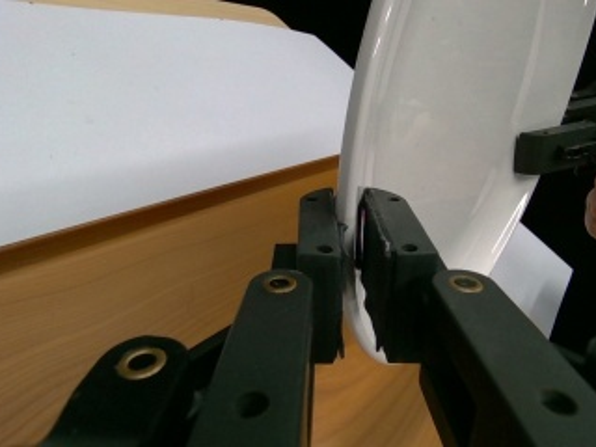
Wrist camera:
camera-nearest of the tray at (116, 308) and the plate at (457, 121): plate
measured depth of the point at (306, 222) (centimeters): 10
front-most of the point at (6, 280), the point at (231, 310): point at (6, 280)
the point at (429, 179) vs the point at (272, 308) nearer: point at (272, 308)
